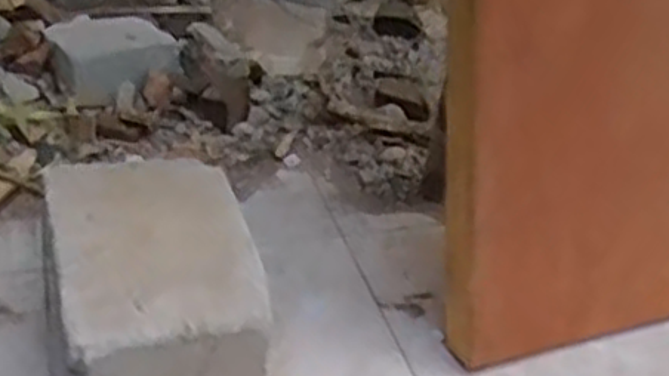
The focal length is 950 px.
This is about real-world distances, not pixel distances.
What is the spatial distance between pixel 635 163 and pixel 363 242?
410mm

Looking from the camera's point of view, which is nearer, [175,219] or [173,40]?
[175,219]

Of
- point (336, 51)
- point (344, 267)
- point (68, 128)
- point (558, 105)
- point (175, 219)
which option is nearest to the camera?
point (175, 219)

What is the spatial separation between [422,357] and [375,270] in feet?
0.591

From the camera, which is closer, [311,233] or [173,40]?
[311,233]

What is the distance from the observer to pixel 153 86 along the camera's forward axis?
1671 millimetres

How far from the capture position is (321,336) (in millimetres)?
1164

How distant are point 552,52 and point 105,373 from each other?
59.4 cm

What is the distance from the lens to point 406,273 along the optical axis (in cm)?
130.9

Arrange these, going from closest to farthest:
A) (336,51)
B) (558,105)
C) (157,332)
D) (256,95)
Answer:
(157,332)
(558,105)
(256,95)
(336,51)

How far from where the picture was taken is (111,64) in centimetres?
166.5

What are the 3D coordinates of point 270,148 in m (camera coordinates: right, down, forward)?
(-0.107, -0.065, 1.594)

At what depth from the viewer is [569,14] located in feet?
3.466

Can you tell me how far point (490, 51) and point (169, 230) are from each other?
399mm

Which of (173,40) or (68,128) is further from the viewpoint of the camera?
(173,40)

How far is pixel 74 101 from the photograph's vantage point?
1626 millimetres

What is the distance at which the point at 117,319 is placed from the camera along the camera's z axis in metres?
0.878

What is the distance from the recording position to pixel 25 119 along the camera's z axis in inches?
61.17

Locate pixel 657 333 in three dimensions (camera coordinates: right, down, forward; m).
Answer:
(0.416, 0.188, 1.217)

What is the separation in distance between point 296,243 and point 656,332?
1.675ft

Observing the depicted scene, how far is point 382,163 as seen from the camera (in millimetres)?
1541

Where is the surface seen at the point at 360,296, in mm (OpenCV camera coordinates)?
(34, 143, 1254)

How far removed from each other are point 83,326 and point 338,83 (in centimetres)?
101.2
